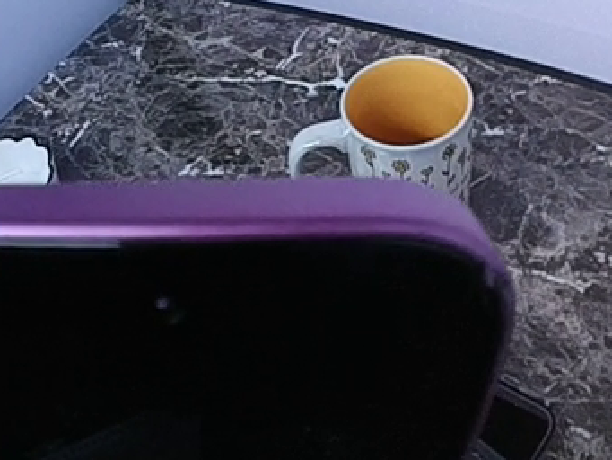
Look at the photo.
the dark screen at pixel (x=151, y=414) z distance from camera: 5.7 cm
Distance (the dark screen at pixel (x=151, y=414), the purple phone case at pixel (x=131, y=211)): 2.1 cm
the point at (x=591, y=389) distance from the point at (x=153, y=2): 66.6 cm
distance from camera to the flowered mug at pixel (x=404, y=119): 44.0 cm
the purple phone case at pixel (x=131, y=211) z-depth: 4.8 cm
